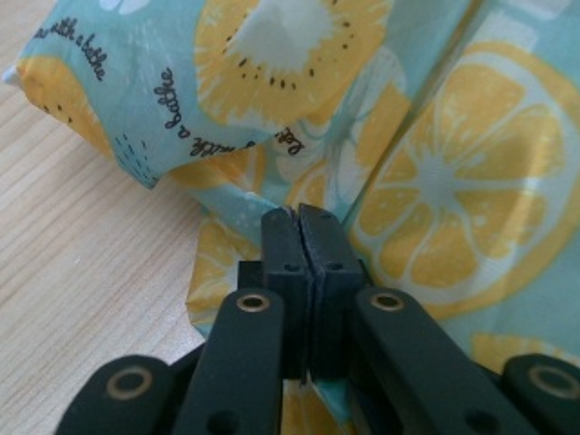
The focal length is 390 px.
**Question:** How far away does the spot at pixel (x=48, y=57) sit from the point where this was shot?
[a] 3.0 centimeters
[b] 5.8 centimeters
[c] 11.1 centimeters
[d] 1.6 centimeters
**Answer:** c

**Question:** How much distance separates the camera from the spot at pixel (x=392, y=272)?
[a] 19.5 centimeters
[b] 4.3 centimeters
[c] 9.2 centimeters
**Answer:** c

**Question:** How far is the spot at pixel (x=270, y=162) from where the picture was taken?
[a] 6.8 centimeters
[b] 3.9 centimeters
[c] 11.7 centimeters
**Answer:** c

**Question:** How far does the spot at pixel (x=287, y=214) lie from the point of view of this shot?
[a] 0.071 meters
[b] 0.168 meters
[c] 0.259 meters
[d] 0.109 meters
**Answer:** d

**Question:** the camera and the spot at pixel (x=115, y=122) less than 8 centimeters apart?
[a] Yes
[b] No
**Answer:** b

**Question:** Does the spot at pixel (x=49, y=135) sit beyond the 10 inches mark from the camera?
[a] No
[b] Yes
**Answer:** a

